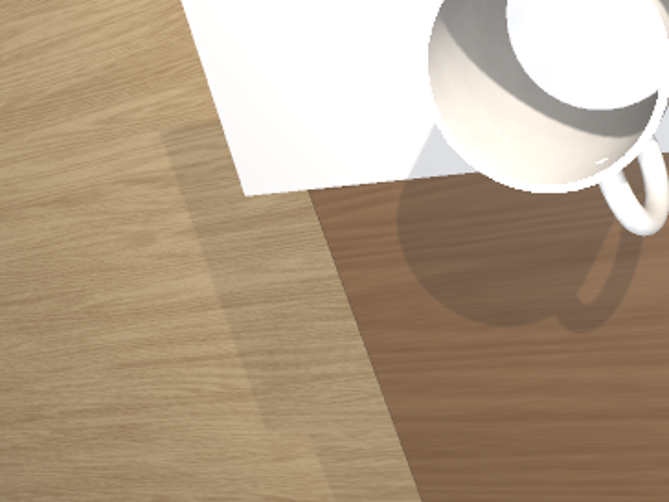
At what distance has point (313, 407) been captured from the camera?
152.6 cm

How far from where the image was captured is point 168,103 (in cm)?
139.4

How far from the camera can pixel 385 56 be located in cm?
42.9

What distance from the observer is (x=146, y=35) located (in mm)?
1360

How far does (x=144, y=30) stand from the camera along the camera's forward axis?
1357mm

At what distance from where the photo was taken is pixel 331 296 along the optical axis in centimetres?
140.8

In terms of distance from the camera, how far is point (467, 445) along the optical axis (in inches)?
19.98

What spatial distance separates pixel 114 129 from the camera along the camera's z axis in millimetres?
1463

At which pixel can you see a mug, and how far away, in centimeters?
(565, 59), 38.6 centimeters

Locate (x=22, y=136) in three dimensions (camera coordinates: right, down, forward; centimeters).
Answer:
(-50.7, -18.6, 156.1)
